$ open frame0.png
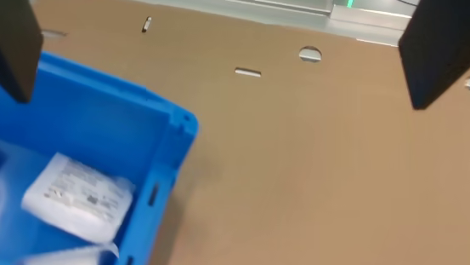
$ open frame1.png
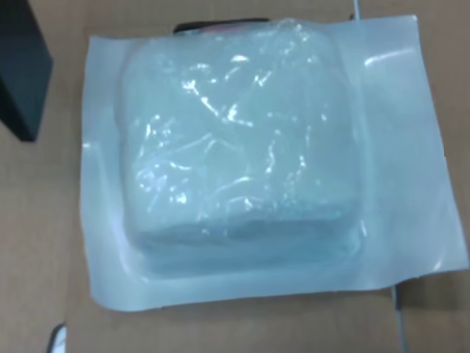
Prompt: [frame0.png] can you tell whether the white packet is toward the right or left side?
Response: left

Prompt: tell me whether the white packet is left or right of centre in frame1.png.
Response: right

